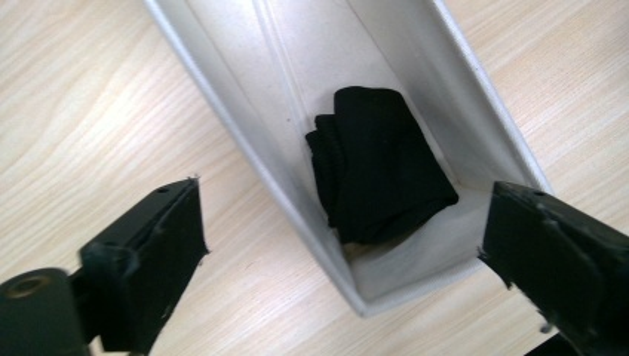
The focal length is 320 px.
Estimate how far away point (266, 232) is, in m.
0.246
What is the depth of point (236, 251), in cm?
24.8
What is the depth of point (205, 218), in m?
0.247
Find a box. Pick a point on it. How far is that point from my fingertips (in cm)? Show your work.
Where the fingertips would meet: pixel (342, 199), depth ≈ 11.4 cm
Box: pixel (272, 52), depth ≈ 23.0 cm
Ahead = object depth - fingertip depth = 23.0 - 11.4 = 11.6 cm
Right of the fingertips ≈ -4.0 cm
Down from the fingertips ≈ -9.7 cm
Straight-line distance = √(ahead² + right² + down²) = √(11.6² + (-4.0)² + (-9.7)²) = 15.6 cm
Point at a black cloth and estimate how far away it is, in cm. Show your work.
Pixel: (384, 189)
Opposite edges: (334, 103), (405, 231)
Apparent size = √((405 - 334)² + (231 - 103)²) = 146 px
Physical size ≈ 9.1 cm
Depth = focal length · physical size / apparent size = 320 · 9.1 / 146 = 19.9 cm
